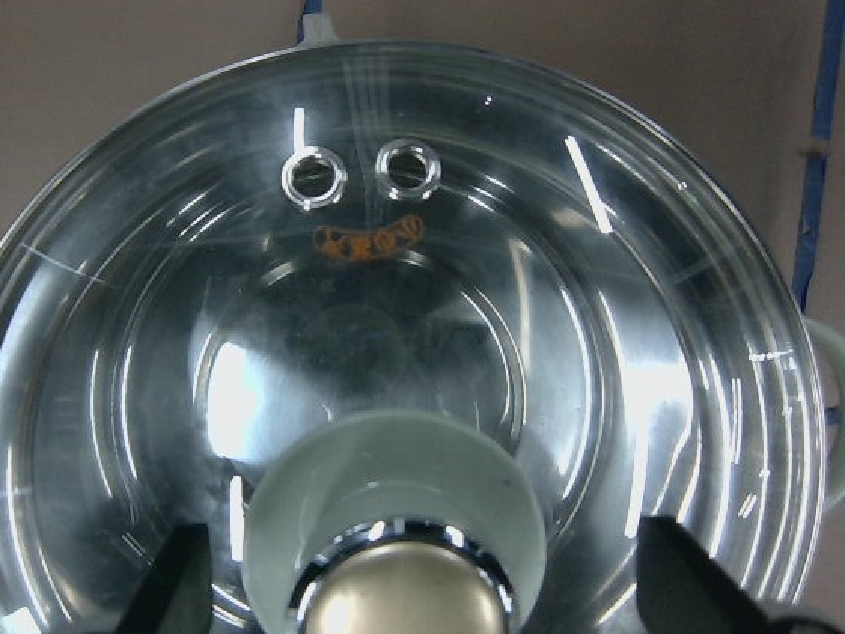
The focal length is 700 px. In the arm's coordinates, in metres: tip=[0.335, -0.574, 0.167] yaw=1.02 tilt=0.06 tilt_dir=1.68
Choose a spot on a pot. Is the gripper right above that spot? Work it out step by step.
Pot: pixel (469, 297)
Spot straight below the gripper: (419, 538)
Gap right in the image ≈ 0.034 m
Gap up in the image ≈ 0.046 m
Image right, in the arm's axes = (cos(yaw), sin(yaw)) = (cos(1.02), sin(1.02)) = (0.523, 0.852)
Image up, in the arm's axes = (-sin(yaw), cos(yaw)) = (-0.852, 0.523)
Move = gap right * image right + gap up * image up = 0.034 * (0.523, 0.852) + 0.046 * (-0.852, 0.523) = (-0.021, 0.053) m
New position = tip + move = (0.335, -0.574) + (-0.021, 0.053) = (0.314, -0.521) m
Length of the move = sqrt((-0.021)^2 + 0.053^2) = 0.057 m
Lined up (within 0.02 m)? 0.057 >= 0.02, so no
